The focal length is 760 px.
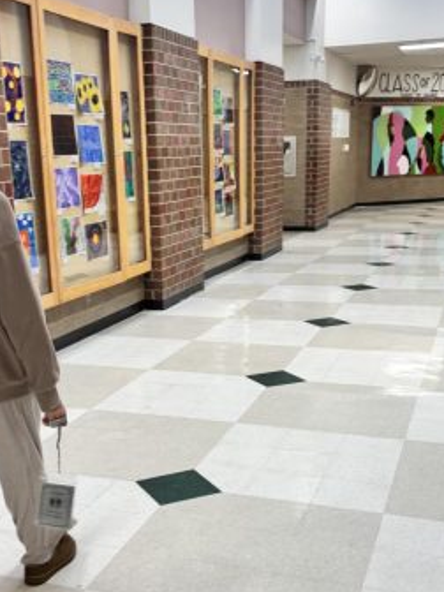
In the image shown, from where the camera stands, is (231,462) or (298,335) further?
(298,335)

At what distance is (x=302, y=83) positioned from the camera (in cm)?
1088

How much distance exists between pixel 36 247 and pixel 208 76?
3.01 m

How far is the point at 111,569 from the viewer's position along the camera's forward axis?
2.08 meters

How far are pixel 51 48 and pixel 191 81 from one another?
6.34 ft

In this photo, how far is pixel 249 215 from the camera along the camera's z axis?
8.19 meters

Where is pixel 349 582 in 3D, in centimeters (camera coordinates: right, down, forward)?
(35, 78, 202)

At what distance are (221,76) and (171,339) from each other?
3311 mm

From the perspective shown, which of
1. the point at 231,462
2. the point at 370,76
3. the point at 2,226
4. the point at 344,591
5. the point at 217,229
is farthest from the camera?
the point at 370,76

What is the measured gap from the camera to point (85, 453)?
2.95 metres

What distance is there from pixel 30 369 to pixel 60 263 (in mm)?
3003

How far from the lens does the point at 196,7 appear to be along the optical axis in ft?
22.0

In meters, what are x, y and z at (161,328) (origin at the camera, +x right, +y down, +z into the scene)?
(-0.42, 0.23, 5.18)

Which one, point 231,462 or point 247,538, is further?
point 231,462

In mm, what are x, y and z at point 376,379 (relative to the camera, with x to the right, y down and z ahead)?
(791, 434, 3905)

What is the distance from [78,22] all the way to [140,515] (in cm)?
333

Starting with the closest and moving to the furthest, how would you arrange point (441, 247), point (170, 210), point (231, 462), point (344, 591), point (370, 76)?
point (344, 591) < point (231, 462) < point (170, 210) < point (441, 247) < point (370, 76)

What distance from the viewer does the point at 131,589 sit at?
1.98 metres

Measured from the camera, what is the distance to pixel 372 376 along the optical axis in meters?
3.97

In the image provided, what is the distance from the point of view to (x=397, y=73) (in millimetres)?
15337

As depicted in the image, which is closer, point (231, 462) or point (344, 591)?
point (344, 591)

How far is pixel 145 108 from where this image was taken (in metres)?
5.57

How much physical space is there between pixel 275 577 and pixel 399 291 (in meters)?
4.56
